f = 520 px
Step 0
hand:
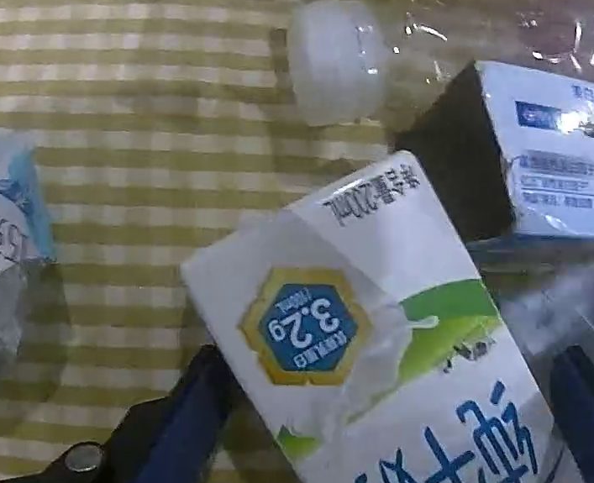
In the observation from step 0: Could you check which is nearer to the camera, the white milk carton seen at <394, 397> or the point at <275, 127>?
the white milk carton seen at <394, 397>
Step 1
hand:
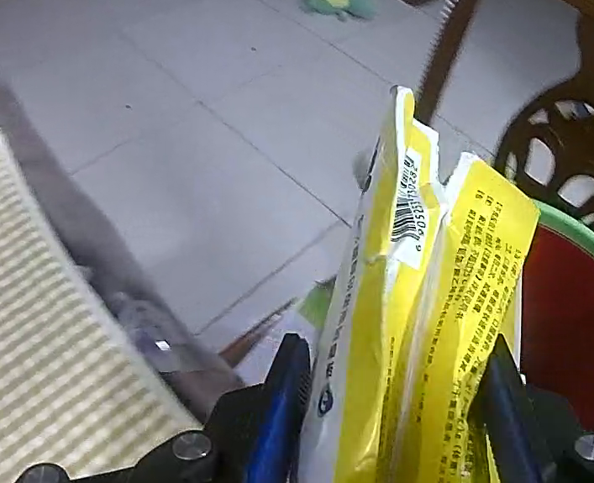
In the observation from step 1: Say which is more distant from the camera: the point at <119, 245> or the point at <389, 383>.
the point at <119, 245>
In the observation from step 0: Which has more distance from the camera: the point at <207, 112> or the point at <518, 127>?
the point at <207, 112>
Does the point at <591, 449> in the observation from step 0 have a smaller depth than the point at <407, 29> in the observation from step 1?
yes
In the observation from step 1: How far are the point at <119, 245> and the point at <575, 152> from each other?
around 44.7 cm
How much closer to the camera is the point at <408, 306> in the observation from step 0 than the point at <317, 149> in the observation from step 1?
137.2 cm
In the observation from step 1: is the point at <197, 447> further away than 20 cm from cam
no
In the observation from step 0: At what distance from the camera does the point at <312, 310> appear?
around 8.1 cm
